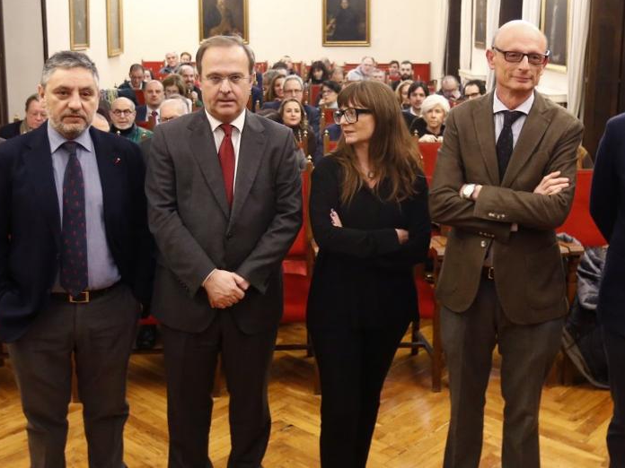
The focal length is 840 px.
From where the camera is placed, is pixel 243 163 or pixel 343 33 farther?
pixel 343 33

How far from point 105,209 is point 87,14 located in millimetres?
12657

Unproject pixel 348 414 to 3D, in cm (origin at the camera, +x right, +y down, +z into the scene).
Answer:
(14, 68, 320)

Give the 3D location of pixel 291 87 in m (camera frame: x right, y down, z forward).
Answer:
(-0.20, -1.36, 7.77)

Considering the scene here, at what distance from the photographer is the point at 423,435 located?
4.30 m

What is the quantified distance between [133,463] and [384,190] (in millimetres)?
1908

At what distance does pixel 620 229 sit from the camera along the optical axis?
3.07 metres

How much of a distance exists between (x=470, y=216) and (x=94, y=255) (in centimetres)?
140

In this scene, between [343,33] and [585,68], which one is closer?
[585,68]

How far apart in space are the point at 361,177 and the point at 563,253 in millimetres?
2036

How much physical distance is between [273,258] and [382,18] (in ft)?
58.5

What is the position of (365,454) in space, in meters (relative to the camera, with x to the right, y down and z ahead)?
(0.21, 0.89, 3.40)

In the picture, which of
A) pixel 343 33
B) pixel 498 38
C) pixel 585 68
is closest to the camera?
pixel 498 38

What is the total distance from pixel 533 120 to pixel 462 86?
44.4 ft

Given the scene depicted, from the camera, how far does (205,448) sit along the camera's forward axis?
344cm

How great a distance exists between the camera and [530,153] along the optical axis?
299cm

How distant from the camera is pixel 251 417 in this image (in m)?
3.41

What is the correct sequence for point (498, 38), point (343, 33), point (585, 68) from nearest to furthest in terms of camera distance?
point (498, 38), point (585, 68), point (343, 33)

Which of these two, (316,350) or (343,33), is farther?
(343,33)

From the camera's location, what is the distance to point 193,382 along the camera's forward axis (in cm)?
330

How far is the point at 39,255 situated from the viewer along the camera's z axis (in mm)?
3062

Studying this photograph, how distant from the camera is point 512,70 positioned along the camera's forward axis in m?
2.92

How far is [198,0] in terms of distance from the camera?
19461 mm
